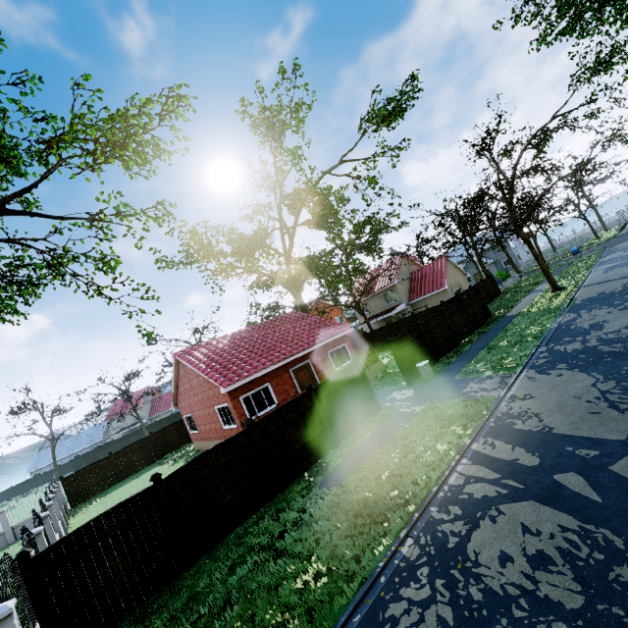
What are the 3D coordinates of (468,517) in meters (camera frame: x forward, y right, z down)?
(6.02, 2.96, 3.91)

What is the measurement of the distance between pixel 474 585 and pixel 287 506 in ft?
19.0

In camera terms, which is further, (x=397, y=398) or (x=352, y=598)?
(x=397, y=398)

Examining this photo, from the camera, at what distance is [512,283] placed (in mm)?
37281

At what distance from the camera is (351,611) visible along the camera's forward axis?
17.0 feet

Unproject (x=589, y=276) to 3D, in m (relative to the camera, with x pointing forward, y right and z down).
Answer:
(23.94, 20.98, -2.88)

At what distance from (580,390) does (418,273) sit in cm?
3289

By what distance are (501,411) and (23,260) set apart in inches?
1121

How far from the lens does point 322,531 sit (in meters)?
7.47

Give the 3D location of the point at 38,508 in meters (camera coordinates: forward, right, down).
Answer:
(32.81, -28.76, 20.35)

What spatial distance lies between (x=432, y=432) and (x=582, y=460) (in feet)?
13.6

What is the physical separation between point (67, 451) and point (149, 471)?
6002 cm

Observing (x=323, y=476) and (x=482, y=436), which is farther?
(x=323, y=476)

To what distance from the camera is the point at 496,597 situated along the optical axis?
4398mm

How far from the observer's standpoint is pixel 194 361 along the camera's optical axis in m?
18.9

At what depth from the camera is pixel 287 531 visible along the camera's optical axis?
7953mm

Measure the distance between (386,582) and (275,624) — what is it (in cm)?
209

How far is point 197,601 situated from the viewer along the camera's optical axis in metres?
6.85

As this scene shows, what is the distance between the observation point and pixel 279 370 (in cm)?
1897

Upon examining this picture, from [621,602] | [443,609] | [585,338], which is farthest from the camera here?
[585,338]

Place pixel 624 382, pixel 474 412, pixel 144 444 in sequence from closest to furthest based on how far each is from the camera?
pixel 624 382
pixel 474 412
pixel 144 444

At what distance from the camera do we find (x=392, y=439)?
10602mm

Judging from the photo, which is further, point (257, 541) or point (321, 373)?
point (321, 373)
